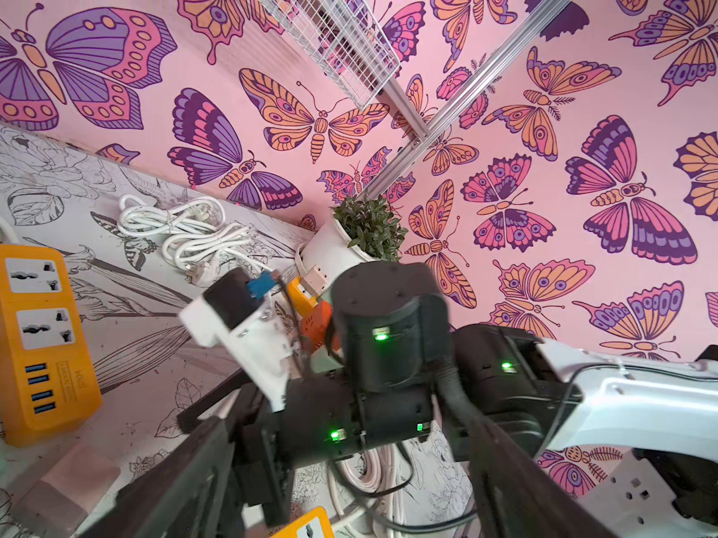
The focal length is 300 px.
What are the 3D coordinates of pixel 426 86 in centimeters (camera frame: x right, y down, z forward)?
(16.2, -41.6, 73.0)

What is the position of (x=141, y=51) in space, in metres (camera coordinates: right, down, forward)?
(-0.300, -0.281, 0.403)

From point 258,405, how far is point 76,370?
18.0cm

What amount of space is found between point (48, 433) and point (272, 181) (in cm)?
55.8

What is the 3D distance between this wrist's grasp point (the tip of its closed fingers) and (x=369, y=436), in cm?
10.3

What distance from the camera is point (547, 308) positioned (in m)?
0.68

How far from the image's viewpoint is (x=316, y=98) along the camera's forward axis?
0.60 meters

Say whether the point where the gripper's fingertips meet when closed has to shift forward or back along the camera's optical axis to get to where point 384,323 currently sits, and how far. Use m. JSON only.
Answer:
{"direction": "forward", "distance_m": 0.060}

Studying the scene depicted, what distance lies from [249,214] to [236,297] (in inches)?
19.57

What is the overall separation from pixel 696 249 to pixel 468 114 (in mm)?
544

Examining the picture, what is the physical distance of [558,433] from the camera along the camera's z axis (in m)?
0.20

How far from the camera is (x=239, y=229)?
52.5 cm

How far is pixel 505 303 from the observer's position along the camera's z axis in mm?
720

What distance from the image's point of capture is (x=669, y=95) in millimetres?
614

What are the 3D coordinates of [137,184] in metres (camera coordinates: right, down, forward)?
(-0.355, -0.127, 0.472)

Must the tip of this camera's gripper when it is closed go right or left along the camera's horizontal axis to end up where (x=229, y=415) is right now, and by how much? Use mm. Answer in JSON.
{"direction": "left", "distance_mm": 84}

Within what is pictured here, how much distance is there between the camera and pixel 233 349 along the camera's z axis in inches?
7.43

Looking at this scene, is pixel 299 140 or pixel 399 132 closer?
pixel 299 140

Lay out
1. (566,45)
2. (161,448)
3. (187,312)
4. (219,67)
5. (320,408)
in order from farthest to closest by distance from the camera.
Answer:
(566,45), (219,67), (161,448), (320,408), (187,312)

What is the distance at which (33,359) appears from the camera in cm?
23.1

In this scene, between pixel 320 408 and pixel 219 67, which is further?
pixel 219 67

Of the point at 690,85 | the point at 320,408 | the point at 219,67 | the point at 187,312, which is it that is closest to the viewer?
the point at 187,312

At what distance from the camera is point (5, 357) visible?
225 mm

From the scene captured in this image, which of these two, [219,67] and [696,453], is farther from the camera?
[219,67]

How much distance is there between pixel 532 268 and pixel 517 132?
1.051ft

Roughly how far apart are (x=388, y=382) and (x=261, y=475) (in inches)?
3.47

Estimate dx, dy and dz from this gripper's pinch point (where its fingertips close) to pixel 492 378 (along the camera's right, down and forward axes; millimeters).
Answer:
(91, 20, 108)
